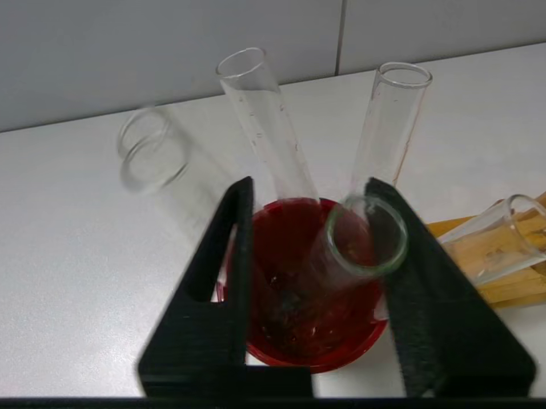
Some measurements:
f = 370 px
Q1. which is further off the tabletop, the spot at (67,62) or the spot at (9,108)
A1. the spot at (67,62)

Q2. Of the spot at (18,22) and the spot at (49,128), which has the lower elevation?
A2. the spot at (49,128)

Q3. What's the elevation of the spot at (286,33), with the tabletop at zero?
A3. around 54 millimetres

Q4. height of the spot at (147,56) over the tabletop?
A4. around 56 millimetres

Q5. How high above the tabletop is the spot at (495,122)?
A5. around 0 millimetres

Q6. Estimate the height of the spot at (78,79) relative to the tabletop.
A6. around 45 millimetres

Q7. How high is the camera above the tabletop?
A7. around 263 millimetres

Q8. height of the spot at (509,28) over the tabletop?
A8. around 21 millimetres

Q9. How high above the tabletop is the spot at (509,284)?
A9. around 89 millimetres

